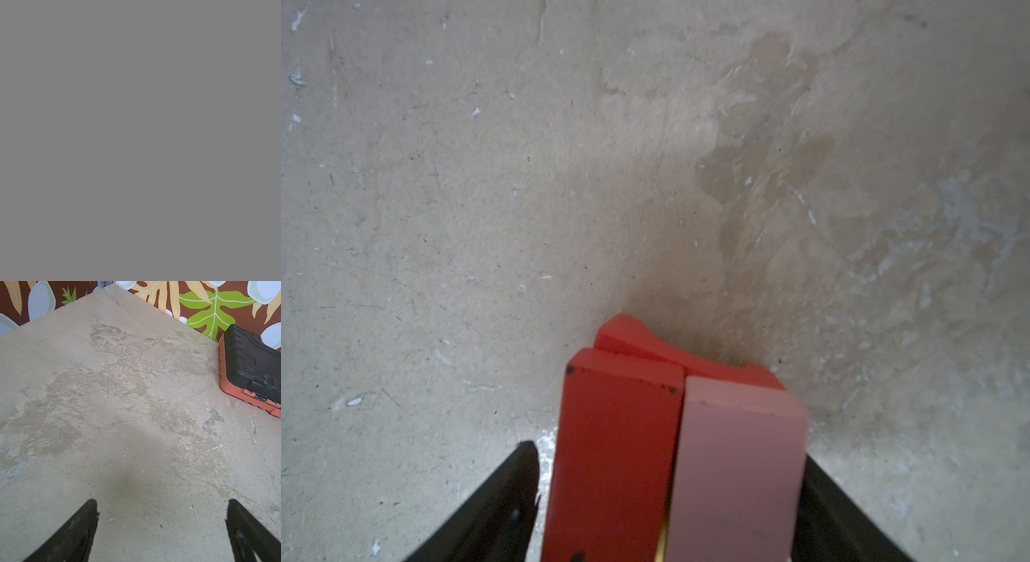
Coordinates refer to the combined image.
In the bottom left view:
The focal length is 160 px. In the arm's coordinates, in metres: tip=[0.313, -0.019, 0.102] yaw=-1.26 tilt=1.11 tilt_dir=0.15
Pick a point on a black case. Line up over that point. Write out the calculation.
Black case: pixel (279, 383)
Going straight down, the gripper lands at: (133, 524)
Error right in the picture ~ 0.242 m
Error up in the picture ~ 0.211 m
Picture right, in the arm's axes = (cos(yaw), sin(yaw)) = (cos(-1.26), sin(-1.26)) = (0.306, -0.952)
Picture up, in the arm's axes = (-sin(yaw), cos(yaw)) = (0.952, 0.306)
Move = error right * picture right + error up * picture up = 0.242 * (0.306, -0.952) + 0.211 * (0.952, 0.306) = (0.275, -0.166) m
Goal = tip + move = (0.313, -0.019) + (0.275, -0.166) = (0.588, -0.185) m
Length of the move = sqrt(0.275**2 + (-0.166)**2) = 0.321 m
Already lined up (within 0.02 m)? 0.321 >= 0.02, so no
